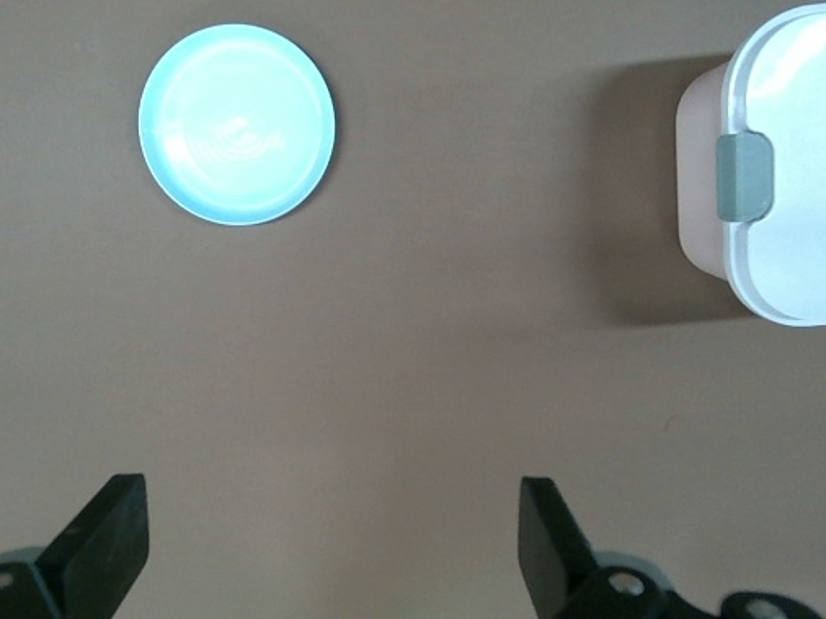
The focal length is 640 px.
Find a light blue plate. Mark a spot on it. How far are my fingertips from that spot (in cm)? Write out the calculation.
Where the fingertips would meet: at (332, 512), depth ≈ 16.4 cm
Light blue plate: at (234, 110), depth ≈ 60.4 cm
Ahead = object depth - fingertip depth = 60.4 - 16.4 = 44.0 cm
Right of the fingertips ≈ -12.2 cm
Down from the fingertips ≈ -21.8 cm
Distance = √(ahead² + right² + down²) = √(44.0² + (-12.2)² + (-21.8)²) = 50.6 cm
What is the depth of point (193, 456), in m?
0.663
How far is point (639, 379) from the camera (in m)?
0.650
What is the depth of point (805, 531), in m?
0.675
